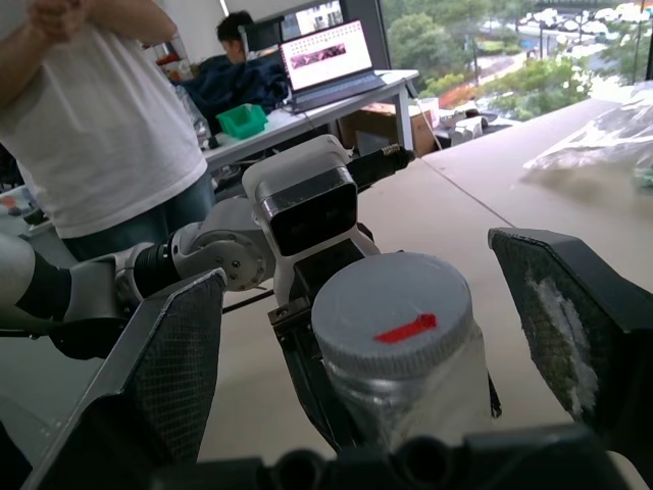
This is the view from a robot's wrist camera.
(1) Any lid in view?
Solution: yep
